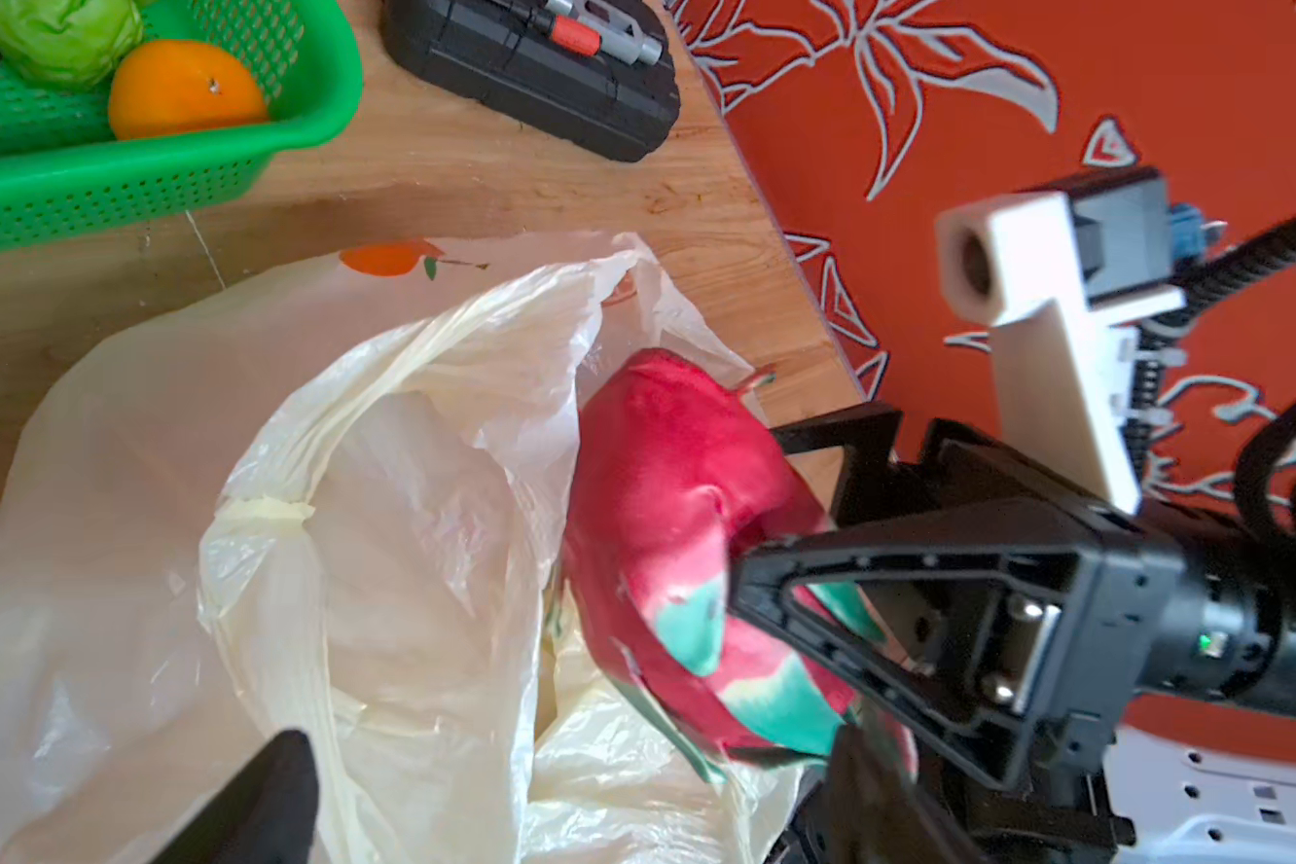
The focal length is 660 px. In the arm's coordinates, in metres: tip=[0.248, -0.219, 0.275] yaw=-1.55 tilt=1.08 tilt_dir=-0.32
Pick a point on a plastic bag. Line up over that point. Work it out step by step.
Plastic bag: pixel (274, 529)
Spot straight below the gripper: (337, 777)
Error right in the image ≈ -0.028 m
Error up in the image ≈ 0.062 m
Image right, in the arm's axes = (cos(yaw), sin(yaw)) = (cos(-1.55), sin(-1.55)) = (0.021, -1.000)
Image up, in the arm's axes = (-sin(yaw), cos(yaw)) = (1.000, 0.021)
Move = error right × image right + error up × image up = -0.028 × (0.021, -1.000) + 0.062 × (1.000, 0.021) = (0.061, 0.029) m
Goal = tip + move = (0.248, -0.219) + (0.061, 0.029) = (0.309, -0.190) m
Length of the move = √(0.061² + 0.029²) = 0.068 m
Already lined up (within 0.02 m)? 0.068 ≥ 0.02, so no
